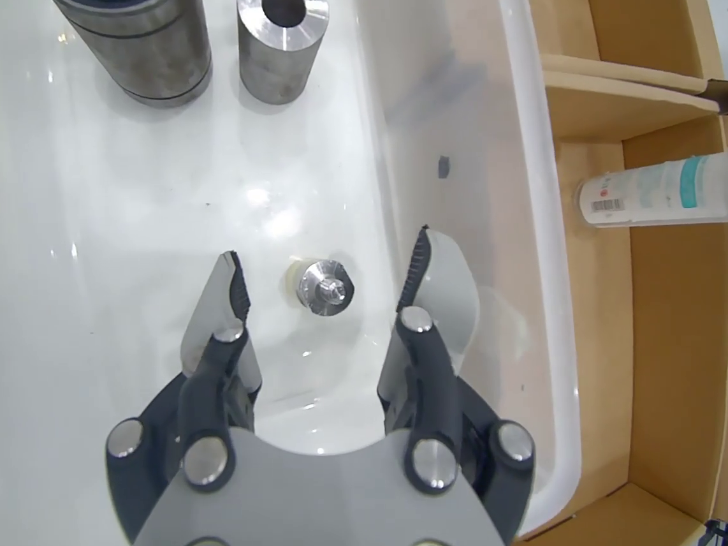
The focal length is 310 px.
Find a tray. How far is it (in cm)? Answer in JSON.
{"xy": [523, 86], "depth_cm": 9.6}
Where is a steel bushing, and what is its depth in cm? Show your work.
Position in the image: (282, 22)
Edges: (238, 34), (324, 34)
Size in the image = 324 - 238 = 86 px
Actual size: about 3.6 cm
Distance = focal length * actual size / size in the image = 310 * 3.6 / 86 = 13.0 cm
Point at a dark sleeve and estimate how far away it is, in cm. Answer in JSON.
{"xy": [121, 10], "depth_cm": 9.2}
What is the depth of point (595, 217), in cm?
21.4
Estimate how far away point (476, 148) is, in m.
0.118
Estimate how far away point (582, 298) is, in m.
0.231
